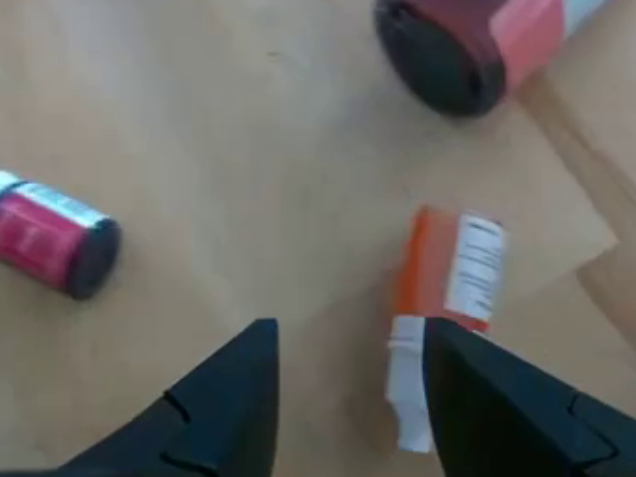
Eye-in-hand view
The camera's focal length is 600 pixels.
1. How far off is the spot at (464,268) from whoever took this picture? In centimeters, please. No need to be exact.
12
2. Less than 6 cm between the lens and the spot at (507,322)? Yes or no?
No.
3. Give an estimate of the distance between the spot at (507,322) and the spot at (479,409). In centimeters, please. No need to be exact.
5
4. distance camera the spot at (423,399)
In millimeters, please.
114
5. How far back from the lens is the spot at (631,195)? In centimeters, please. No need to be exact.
14
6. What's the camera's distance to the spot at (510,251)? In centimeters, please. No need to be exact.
13
